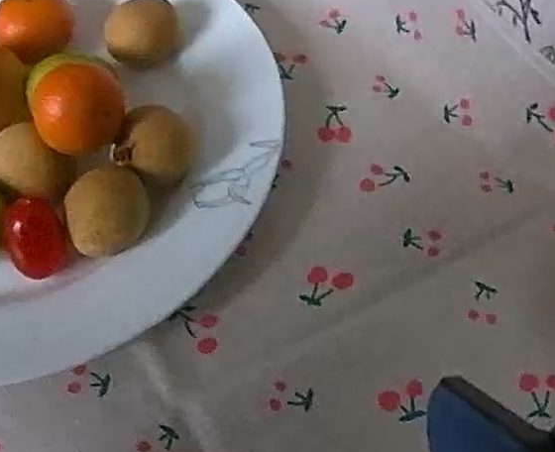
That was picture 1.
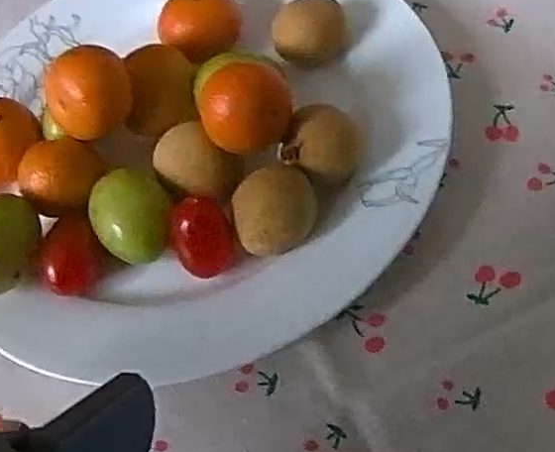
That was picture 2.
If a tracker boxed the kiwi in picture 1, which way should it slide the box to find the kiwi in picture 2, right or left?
Right
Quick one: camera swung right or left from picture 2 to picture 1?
Right
